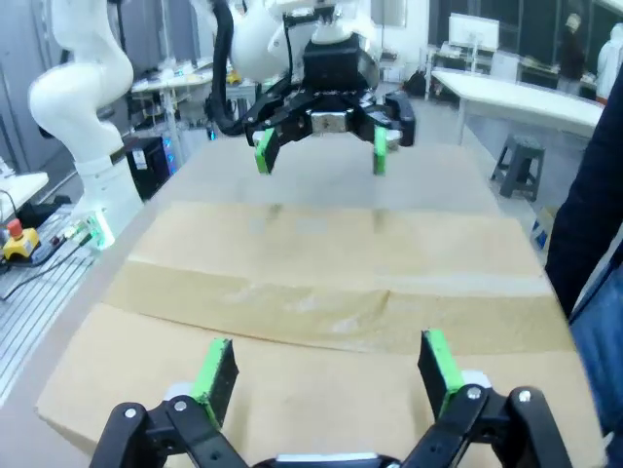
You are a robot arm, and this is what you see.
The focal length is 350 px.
The point at [178, 298] sits 230 millimeters from the camera.
The point at [483, 352] sits 193 millimeters from the camera.
The point at [250, 91] sits 1824 millimeters from the camera.
The point at [450, 336] sits 205 millimeters from the camera.
